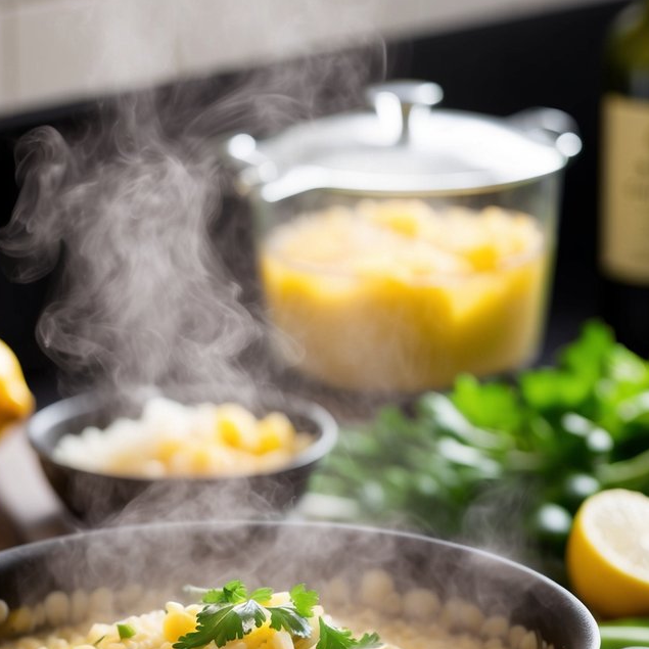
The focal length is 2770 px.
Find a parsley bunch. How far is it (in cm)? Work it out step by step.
Pixel: (252, 613)
Edge pixels: (198, 613), (377, 635)
Apparent size = √((377 - 198)² + (635 - 613)²) = 180 px
True size ≈ 6.3 cm
Depth = focal length · true size / apparent size = 2770 · 6.3 / 180 = 97.0 cm
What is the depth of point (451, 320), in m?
1.408
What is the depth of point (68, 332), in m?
1.509
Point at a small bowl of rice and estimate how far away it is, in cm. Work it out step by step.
Pixel: (179, 454)
Edge pixels: (37, 456), (332, 447)
Apparent size = √((332 - 37)² + (456 - 447)²) = 295 px
True size ≈ 13.9 cm
Depth = focal length · true size / apparent size = 2770 · 13.9 / 295 = 130.5 cm
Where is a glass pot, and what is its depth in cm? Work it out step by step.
Pixel: (405, 237)
Edge pixels: (258, 267), (558, 205)
Apparent size = √((558 - 258)² + (267 - 205)²) = 306 px
True size ≈ 15.8 cm
Depth = focal length · true size / apparent size = 2770 · 15.8 / 306 = 143.0 cm
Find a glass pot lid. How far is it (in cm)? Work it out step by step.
Pixel: (404, 149)
Edge pixels: (224, 159), (577, 139)
Apparent size = √((577 - 224)² + (159 - 139)²) = 354 px
True size ≈ 18.2 cm
Depth = focal length · true size / apparent size = 2770 · 18.2 / 354 = 142.4 cm
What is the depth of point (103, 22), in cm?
147.8
